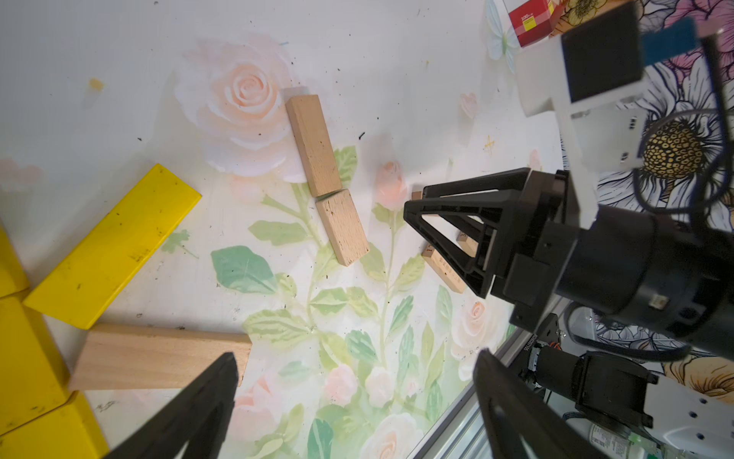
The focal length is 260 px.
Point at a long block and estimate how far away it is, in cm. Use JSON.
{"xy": [302, 106], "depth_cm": 20.4}
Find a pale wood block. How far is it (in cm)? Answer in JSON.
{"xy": [131, 357], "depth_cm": 14.9}
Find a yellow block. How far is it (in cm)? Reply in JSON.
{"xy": [93, 274], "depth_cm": 14.0}
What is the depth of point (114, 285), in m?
0.14
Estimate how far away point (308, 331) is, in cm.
22.4
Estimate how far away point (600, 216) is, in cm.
14.9
